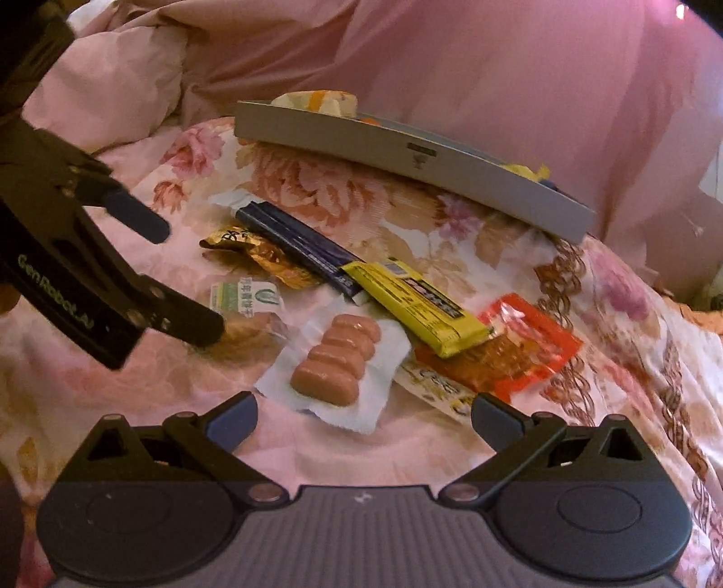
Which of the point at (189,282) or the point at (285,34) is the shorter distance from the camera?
point at (189,282)
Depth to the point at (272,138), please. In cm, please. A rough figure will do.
27
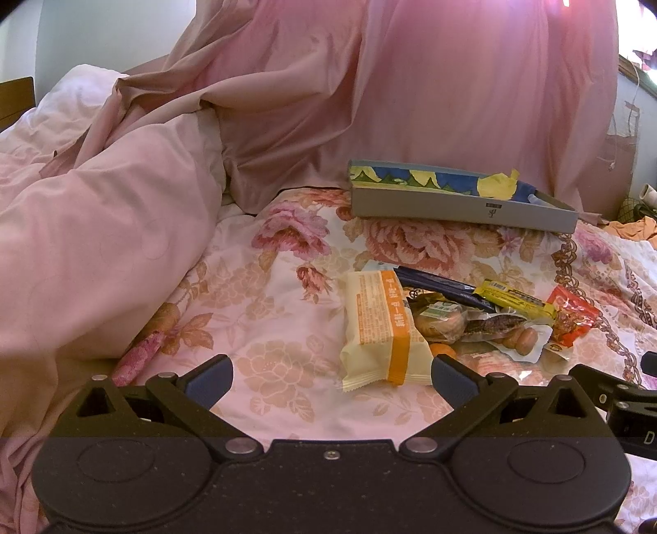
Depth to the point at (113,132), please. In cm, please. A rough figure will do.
34
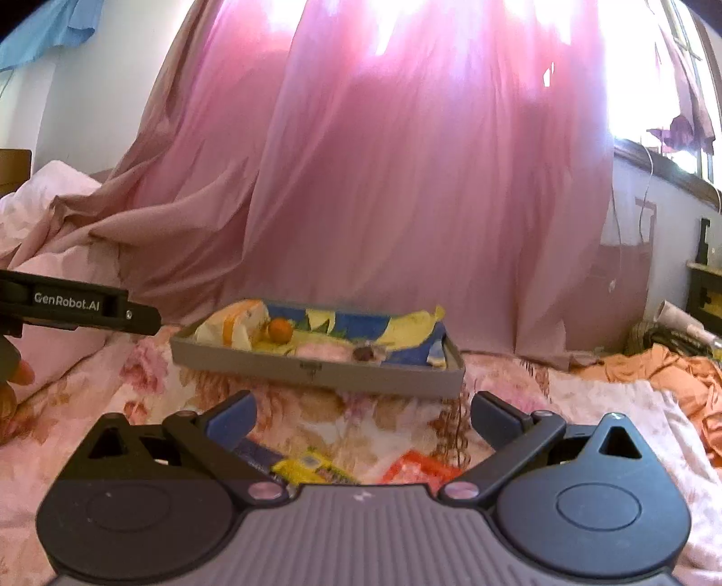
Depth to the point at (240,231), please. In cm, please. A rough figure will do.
56
